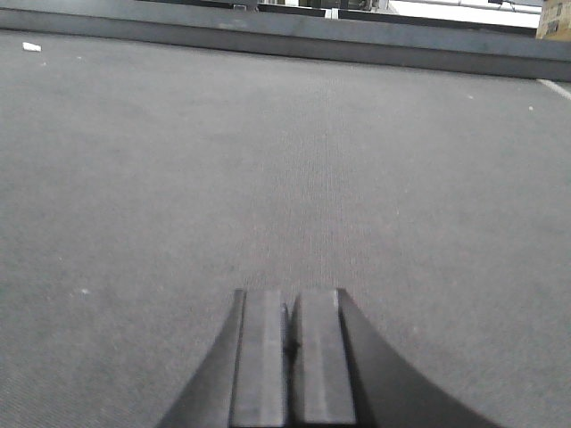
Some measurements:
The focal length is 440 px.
depth to pixel (190,217): 39.9 cm
more remote of pixel (87,374) and pixel (507,302): Pixel (507,302)
lens-to-pixel (471,380) distance: 26.6 cm
